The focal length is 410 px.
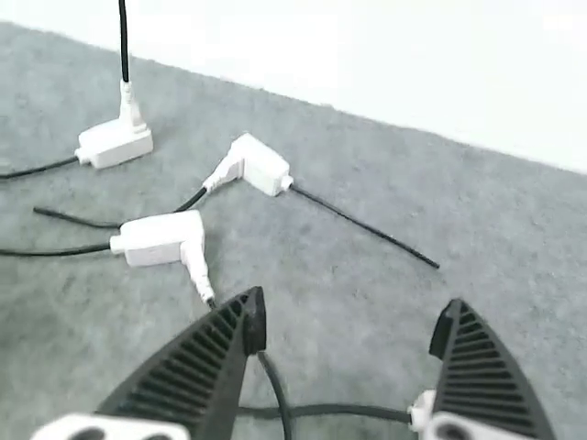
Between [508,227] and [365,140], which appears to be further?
[365,140]

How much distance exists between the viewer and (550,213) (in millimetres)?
357

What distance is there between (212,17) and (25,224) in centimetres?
26.3

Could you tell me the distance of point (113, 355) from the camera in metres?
0.225

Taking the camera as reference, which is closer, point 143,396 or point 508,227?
point 143,396

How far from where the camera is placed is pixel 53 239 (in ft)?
0.875

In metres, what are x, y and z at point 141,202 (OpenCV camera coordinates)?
(-0.115, -0.014, 0.297)

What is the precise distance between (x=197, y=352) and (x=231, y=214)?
209 mm

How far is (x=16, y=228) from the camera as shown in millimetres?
268

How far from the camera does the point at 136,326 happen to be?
9.33 inches

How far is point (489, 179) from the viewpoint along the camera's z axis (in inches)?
14.83

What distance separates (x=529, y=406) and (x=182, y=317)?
20.2 centimetres

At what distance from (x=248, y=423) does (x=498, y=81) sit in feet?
1.209

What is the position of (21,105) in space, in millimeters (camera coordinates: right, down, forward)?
(-237, -98, 351)

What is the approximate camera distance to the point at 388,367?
24.3 centimetres

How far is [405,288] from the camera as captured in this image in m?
0.282
